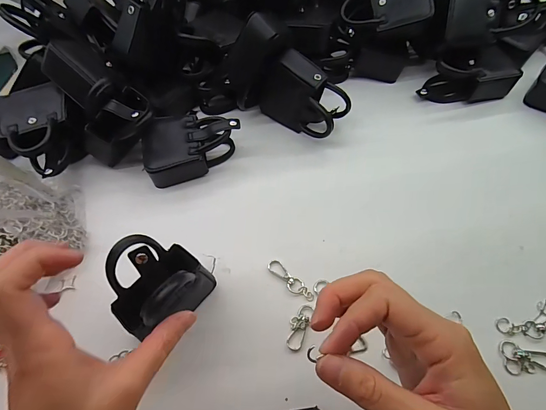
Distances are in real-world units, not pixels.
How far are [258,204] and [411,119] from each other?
0.222 meters

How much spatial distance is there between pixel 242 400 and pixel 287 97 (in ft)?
1.009

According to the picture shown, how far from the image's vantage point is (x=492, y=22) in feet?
1.254

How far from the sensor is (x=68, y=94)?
0.345 m

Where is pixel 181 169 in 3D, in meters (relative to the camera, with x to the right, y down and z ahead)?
(-0.100, -0.039, 0.354)

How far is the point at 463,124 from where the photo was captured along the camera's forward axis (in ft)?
1.328

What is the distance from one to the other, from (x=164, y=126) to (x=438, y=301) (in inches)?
13.08

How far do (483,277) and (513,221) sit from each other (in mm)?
71

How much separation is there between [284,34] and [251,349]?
1.085 feet

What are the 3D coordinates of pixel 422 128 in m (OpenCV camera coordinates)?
(0.183, -0.095, 0.409)

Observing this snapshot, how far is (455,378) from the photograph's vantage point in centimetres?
15.6

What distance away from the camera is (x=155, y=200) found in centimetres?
36.0

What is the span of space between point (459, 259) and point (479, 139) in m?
0.156

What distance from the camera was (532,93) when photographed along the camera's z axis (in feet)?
1.334

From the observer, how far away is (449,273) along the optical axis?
0.324 m

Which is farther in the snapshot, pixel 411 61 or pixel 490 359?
pixel 411 61

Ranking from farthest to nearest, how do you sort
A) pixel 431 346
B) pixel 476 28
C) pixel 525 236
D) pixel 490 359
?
pixel 476 28 → pixel 525 236 → pixel 490 359 → pixel 431 346

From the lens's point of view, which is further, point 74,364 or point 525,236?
point 525,236

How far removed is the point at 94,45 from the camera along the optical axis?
368 millimetres

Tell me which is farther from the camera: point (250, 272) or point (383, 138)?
point (383, 138)

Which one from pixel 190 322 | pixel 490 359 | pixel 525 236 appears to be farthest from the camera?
pixel 525 236

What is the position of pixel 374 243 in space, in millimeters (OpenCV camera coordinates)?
(107, 41, 351)

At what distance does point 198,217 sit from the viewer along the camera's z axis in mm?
355
